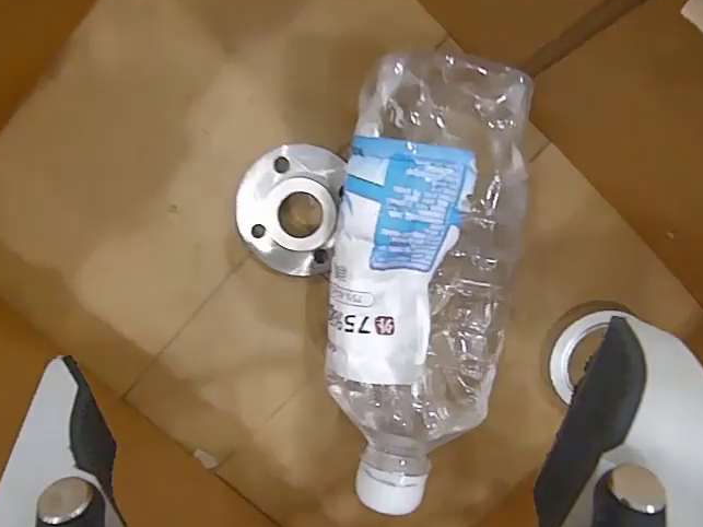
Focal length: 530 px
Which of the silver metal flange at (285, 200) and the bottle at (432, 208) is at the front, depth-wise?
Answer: bottle
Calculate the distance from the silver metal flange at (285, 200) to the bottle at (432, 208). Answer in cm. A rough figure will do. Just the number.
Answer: 8
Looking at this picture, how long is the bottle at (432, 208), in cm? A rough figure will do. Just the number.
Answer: 19
